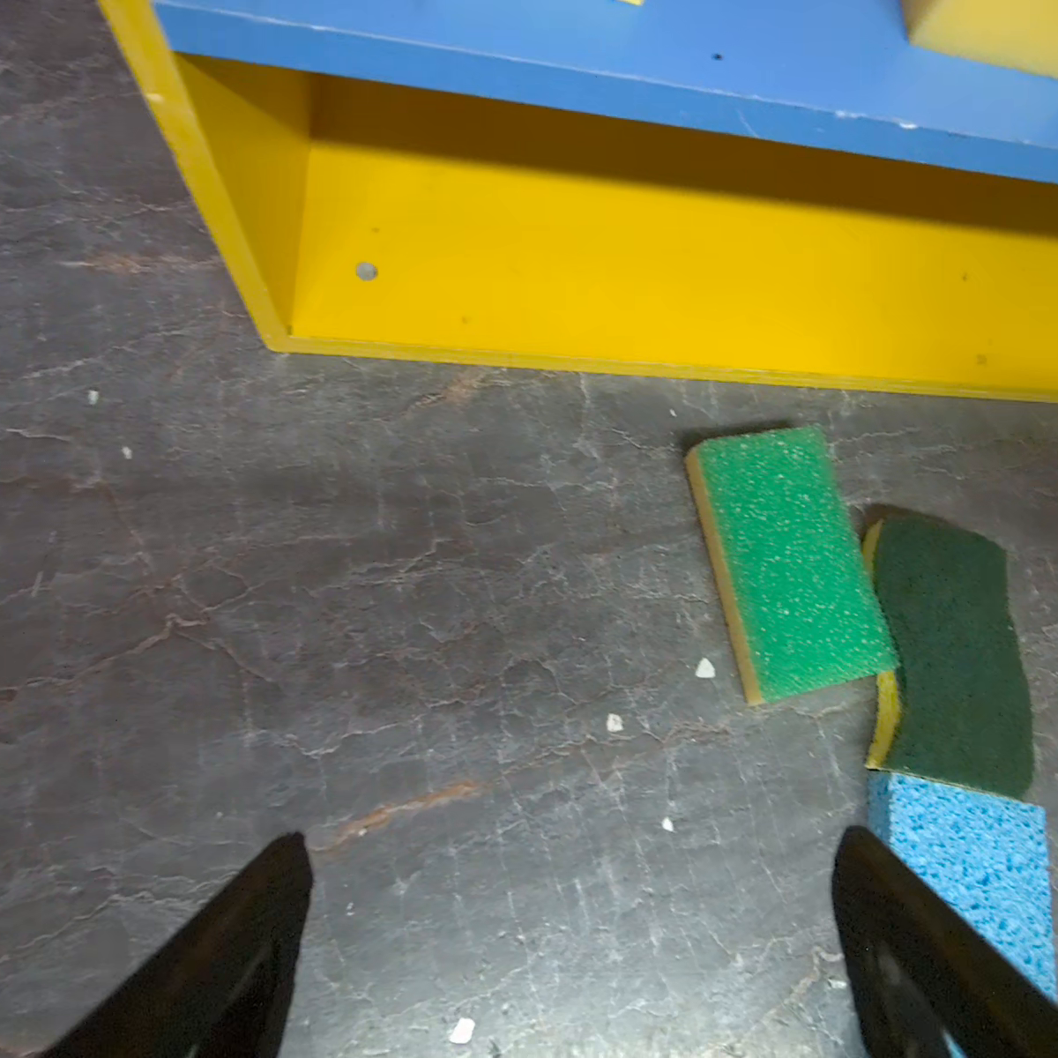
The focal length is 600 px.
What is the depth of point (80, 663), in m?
0.23
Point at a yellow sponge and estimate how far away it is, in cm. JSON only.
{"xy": [1056, 38], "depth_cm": 18.6}
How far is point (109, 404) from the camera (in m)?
0.26
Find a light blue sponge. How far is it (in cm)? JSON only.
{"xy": [968, 839], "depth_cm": 25.3}
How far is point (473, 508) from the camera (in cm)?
27.3
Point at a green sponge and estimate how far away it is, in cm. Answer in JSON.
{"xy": [809, 637], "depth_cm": 26.1}
